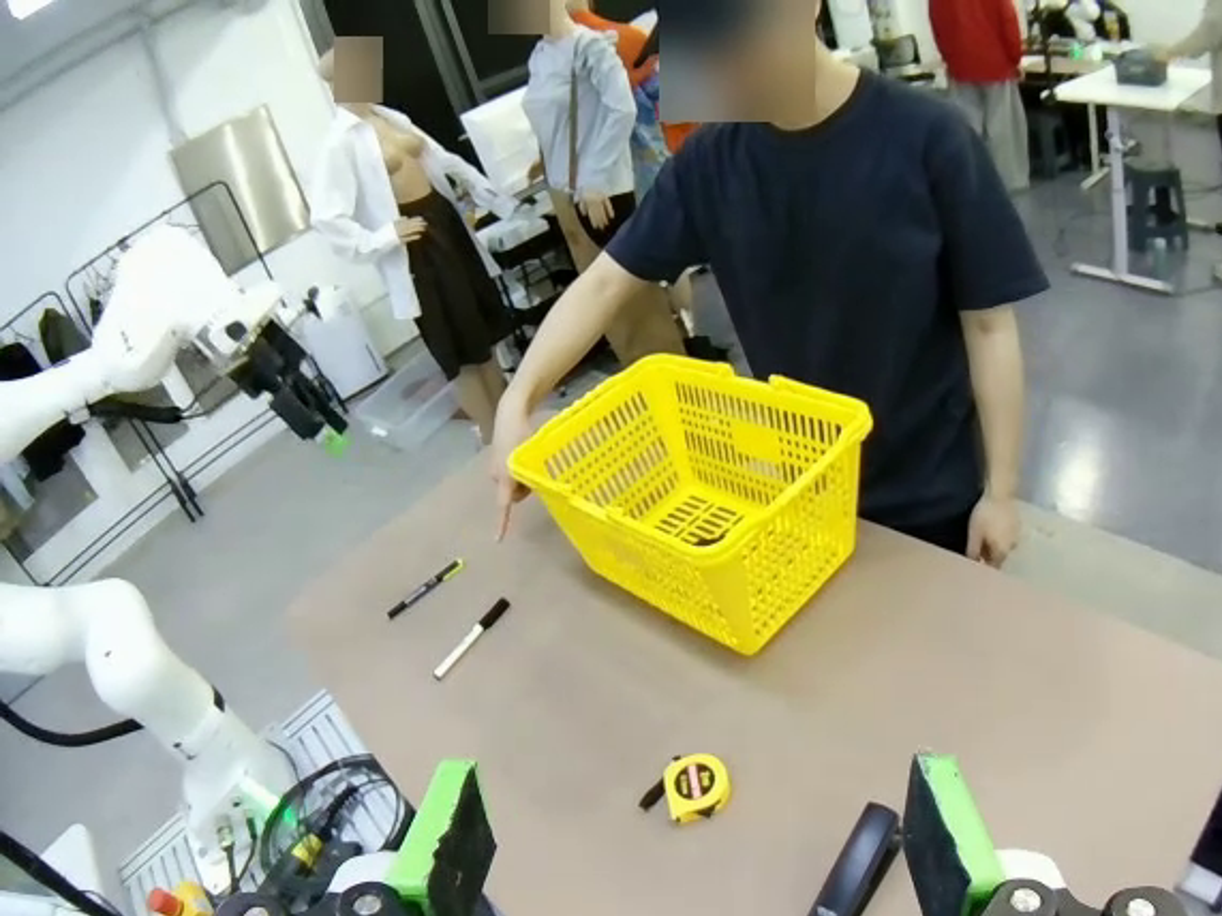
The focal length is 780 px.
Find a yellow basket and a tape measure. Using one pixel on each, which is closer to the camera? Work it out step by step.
Yellow basket: pixel (700, 482), depth ≈ 103.2 cm
Tape measure: pixel (696, 790), depth ≈ 67.9 cm
Compare the depths: 67.9 < 103.2
Closer: tape measure
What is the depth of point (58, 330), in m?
2.889
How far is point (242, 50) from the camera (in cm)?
317.1
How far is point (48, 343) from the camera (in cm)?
287.1
